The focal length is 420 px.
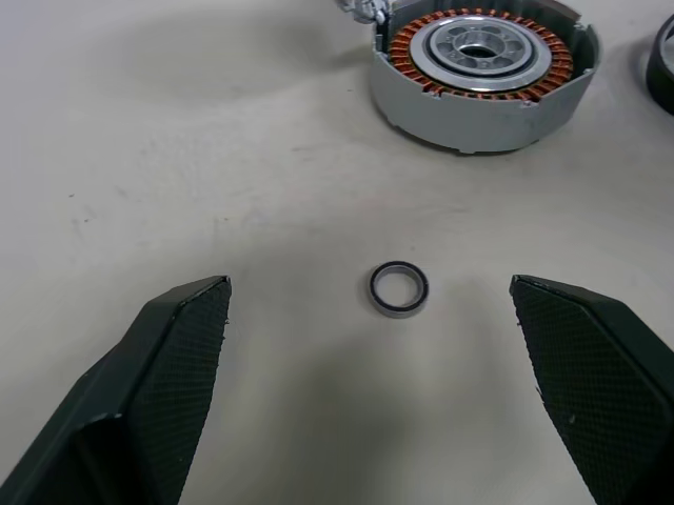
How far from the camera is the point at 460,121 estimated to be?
157 millimetres

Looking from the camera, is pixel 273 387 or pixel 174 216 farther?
pixel 174 216

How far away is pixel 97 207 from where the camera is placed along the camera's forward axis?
0.534 ft

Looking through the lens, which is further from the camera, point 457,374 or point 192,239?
point 192,239

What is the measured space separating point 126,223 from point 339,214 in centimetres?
8.2

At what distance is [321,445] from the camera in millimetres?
107

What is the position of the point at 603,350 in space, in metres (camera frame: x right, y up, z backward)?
(0.044, -0.016, -0.067)

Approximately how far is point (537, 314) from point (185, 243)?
118 millimetres

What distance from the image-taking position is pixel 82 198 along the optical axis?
16.6 cm

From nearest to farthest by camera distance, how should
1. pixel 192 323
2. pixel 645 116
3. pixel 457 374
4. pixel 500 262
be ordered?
pixel 192 323
pixel 457 374
pixel 500 262
pixel 645 116

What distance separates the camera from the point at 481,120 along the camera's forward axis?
15.5cm

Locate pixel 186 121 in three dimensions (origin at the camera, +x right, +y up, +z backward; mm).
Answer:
(-69, 62, -191)

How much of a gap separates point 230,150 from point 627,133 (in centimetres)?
17.1

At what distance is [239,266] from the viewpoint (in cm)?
14.5

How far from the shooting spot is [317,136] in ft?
0.598

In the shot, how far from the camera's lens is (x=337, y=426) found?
0.363ft

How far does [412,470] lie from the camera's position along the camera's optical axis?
0.102 m

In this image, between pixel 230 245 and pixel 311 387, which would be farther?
pixel 230 245

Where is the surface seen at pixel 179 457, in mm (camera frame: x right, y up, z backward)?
(-27, -35, -70)

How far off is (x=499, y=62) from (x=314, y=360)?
0.464 ft

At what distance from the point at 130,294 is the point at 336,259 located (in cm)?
7.1

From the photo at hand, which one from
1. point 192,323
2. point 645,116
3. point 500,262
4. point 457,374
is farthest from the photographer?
point 645,116

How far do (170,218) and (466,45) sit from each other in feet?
0.481
